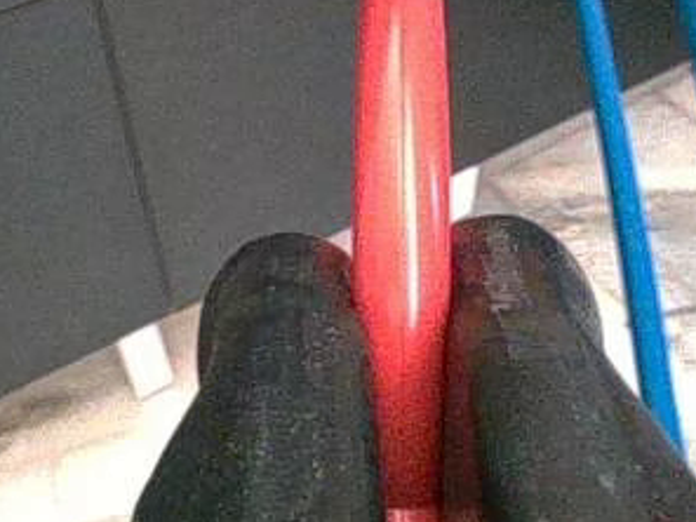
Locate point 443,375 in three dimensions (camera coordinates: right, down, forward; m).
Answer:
(0.008, 0.010, 0.085)

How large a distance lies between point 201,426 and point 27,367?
27.81 inches

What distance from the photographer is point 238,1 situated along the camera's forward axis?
594 millimetres

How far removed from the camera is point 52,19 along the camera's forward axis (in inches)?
20.91

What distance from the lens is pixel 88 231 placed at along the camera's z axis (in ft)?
2.18

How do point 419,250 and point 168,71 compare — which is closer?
point 419,250

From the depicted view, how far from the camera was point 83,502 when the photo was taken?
91.1 centimetres

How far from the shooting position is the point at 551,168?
1.16m

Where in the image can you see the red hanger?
(398,156)

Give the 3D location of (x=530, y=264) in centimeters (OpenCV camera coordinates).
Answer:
(1.6, 0.0, 8.8)

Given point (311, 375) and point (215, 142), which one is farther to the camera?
point (215, 142)

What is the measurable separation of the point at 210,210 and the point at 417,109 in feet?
2.10

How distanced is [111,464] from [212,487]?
0.92 m

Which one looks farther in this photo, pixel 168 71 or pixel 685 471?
pixel 168 71

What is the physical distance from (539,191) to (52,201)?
2.174ft

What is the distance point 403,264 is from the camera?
0.286 ft

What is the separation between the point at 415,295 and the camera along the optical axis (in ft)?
0.28

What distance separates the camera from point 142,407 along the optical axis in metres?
0.97
